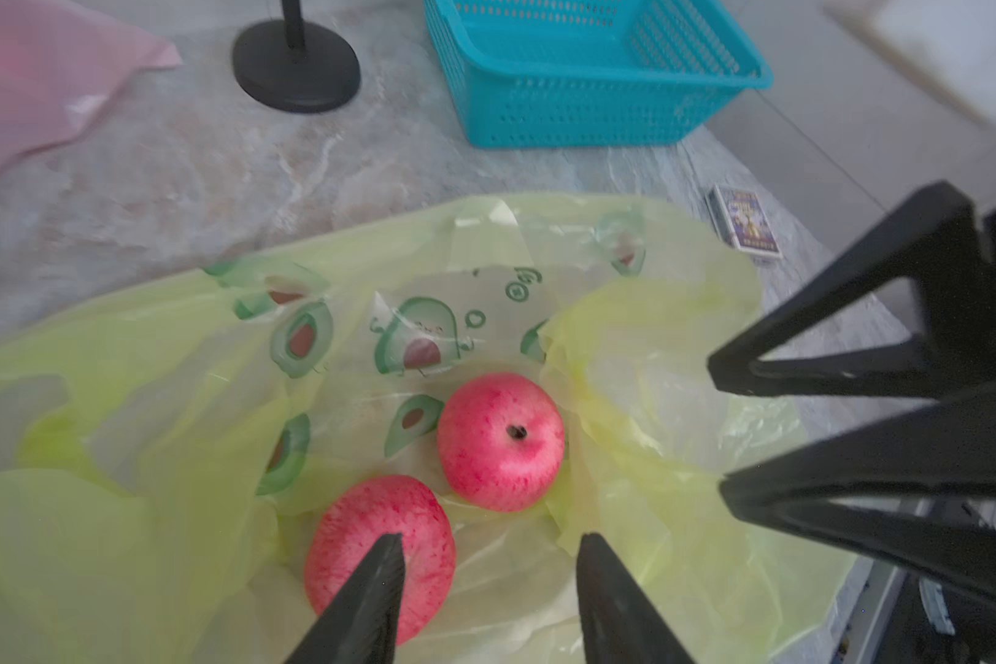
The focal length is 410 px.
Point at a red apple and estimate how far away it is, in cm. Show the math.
Position in the image: (499, 432)
Edge pixels: (437, 442), (564, 442)
Size in pixels = 564 - 437 = 127 px
True size ~ 7.0 cm
Depth = focal length * true size / size in pixels = 410 * 7.0 / 127 = 22.6 cm
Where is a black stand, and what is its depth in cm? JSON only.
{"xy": [294, 64], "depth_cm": 38.0}
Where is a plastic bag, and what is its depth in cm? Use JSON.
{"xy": [24, 59], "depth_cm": 24.5}
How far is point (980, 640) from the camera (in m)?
0.301
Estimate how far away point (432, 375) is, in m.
0.289
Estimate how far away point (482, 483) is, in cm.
21.4
